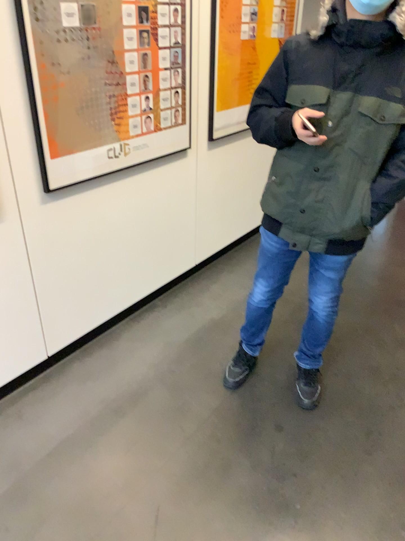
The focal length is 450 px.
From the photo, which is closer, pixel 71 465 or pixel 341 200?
pixel 341 200

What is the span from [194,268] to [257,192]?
0.76 meters

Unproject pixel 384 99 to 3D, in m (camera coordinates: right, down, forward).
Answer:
(0.55, -0.50, 1.36)

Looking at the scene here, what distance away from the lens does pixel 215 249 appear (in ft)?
9.88

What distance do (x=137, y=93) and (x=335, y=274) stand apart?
117cm

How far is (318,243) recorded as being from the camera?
61.3 inches

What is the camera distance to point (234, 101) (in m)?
2.65

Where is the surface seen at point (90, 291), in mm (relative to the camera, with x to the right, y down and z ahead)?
(-539, 131, 2174)

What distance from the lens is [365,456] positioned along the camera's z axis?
1736 millimetres

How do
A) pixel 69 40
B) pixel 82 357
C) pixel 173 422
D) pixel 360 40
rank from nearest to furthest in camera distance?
pixel 360 40 < pixel 69 40 < pixel 173 422 < pixel 82 357

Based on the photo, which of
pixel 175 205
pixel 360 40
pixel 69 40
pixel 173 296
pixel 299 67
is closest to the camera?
pixel 360 40

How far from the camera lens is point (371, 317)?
2.57 m

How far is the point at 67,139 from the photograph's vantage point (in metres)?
1.77

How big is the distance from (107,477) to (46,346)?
2.23ft

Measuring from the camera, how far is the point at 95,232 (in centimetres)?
208

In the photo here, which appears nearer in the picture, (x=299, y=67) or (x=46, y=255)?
(x=299, y=67)

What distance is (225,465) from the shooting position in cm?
169

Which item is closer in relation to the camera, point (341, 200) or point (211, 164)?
point (341, 200)

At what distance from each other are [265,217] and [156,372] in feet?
3.12

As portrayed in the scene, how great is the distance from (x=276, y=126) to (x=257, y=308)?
0.75 m

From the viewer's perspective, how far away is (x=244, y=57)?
2604 millimetres

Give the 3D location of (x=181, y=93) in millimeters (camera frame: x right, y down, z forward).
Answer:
(-102, -860, 2248)

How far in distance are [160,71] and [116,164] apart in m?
0.49
